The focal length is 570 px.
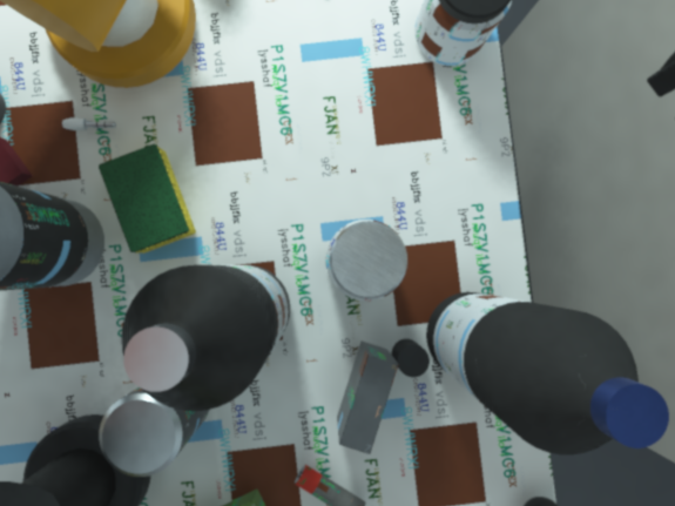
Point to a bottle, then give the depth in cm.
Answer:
(546, 372), 31.6 cm

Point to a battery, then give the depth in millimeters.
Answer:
[330, 493], 553 millimeters

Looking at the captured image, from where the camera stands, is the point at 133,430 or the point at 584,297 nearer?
the point at 133,430

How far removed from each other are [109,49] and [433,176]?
34.0 centimetres

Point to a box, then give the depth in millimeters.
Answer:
[365,397], 486 millimeters

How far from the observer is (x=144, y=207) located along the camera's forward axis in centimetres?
54.0

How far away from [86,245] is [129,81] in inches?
6.58

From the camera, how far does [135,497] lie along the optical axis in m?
0.535

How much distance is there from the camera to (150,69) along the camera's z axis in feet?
1.796

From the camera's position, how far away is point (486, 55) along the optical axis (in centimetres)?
58.7

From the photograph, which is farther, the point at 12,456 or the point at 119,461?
the point at 12,456

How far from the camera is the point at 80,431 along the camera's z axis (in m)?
0.534

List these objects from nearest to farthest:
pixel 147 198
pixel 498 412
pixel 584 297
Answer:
pixel 498 412 < pixel 147 198 < pixel 584 297

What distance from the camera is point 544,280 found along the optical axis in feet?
3.914

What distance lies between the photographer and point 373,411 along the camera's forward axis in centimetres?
48.6

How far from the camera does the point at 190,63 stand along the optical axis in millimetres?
580

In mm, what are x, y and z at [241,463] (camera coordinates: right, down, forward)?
(-97, 211, 572)

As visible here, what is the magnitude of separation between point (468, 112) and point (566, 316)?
30.4 cm

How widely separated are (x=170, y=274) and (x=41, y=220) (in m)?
0.180

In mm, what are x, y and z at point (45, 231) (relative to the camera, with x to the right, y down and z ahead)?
(-233, -17, 451)
